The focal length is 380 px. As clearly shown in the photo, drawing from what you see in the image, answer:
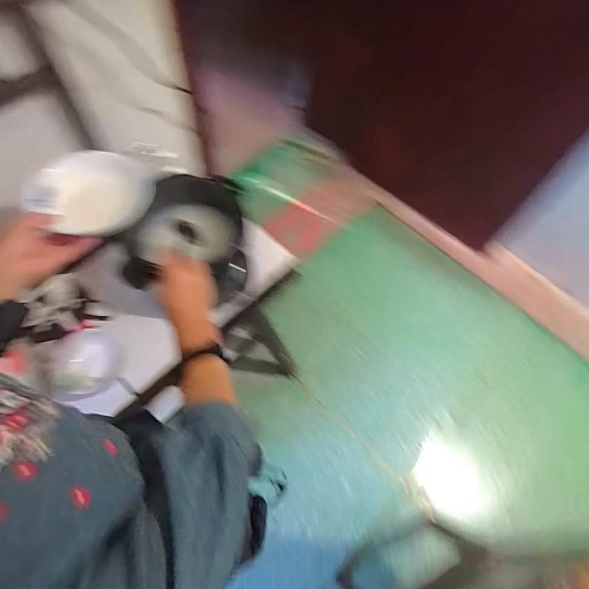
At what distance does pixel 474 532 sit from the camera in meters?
1.18

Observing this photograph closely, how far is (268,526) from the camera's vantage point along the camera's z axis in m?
1.25

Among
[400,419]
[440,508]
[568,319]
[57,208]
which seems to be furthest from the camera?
[568,319]

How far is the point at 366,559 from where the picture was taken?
1178 mm

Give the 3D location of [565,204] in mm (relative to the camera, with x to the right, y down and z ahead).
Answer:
(997, -331, 1413)

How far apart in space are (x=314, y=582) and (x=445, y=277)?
1.20m

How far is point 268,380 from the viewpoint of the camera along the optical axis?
4.633 feet

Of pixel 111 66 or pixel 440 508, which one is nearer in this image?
pixel 111 66

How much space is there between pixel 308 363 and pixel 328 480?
0.40m

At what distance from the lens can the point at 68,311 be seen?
90.5cm

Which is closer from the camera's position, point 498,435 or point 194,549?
point 194,549

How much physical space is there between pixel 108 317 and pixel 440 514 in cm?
117.4

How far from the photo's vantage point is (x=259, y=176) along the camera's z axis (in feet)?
5.93

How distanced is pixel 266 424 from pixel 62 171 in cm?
102.0

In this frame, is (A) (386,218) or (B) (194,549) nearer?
(B) (194,549)

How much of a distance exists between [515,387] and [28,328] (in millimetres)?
1555

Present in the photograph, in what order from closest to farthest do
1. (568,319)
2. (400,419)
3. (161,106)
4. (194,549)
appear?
(194,549)
(161,106)
(400,419)
(568,319)

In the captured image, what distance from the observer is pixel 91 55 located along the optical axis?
75.1 centimetres

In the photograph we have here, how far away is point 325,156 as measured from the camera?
6.086 ft

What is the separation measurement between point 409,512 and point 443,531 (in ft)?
0.36

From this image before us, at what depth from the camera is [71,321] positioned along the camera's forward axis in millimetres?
897

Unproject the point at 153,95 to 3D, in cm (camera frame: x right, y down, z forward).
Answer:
(-32.1, -45.4, 87.7)

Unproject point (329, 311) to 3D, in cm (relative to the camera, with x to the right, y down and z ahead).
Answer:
(14.3, 7.1, 157.8)
